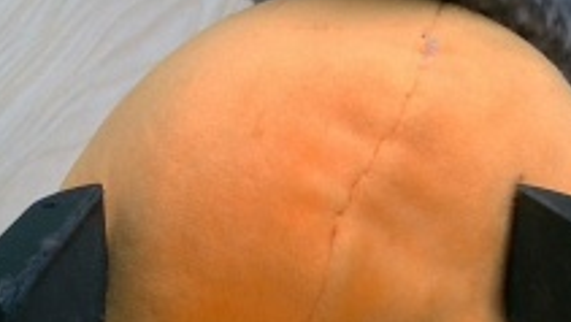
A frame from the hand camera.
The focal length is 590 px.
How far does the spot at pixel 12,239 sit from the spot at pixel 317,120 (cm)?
about 4.8 cm

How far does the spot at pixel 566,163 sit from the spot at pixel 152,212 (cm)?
about 6.9 cm

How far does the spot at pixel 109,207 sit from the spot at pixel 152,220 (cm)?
about 1.0 cm

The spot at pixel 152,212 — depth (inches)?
about 3.7 in

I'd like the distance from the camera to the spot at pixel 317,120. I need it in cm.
about 9.4 cm

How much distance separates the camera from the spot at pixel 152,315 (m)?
about 0.091 m

